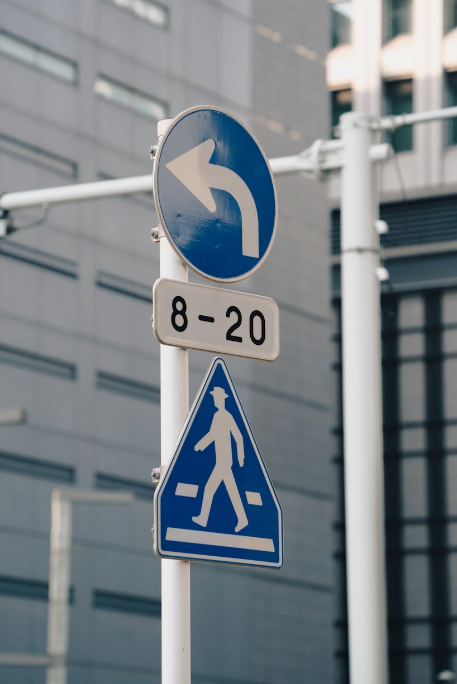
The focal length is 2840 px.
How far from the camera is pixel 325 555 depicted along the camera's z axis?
250 feet

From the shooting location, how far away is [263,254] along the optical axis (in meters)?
9.52

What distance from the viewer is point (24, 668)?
59.8m

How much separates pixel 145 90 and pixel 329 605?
1551 centimetres

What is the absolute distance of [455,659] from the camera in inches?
2987

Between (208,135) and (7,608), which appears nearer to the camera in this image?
(208,135)

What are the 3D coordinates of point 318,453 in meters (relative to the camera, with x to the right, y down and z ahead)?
(2.44, 3.03, 77.26)

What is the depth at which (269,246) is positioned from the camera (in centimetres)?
960

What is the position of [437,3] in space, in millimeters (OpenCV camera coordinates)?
(5737, -9306, 77780)

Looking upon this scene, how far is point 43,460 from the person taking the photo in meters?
62.3

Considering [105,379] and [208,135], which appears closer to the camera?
[208,135]

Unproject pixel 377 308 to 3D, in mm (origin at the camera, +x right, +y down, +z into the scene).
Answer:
(1071, -238, 20324)

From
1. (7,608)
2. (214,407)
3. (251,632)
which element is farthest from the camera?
(251,632)

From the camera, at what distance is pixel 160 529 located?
8482mm

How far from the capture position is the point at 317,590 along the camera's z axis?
75186mm

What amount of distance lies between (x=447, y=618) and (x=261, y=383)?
924cm

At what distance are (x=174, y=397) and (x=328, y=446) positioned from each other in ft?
226

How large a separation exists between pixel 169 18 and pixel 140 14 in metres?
1.43

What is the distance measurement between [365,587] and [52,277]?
4589cm

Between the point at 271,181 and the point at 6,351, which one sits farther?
the point at 6,351

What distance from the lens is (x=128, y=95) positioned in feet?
227

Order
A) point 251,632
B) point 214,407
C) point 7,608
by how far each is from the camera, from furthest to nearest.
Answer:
point 251,632 > point 7,608 > point 214,407

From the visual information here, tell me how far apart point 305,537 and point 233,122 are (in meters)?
65.6
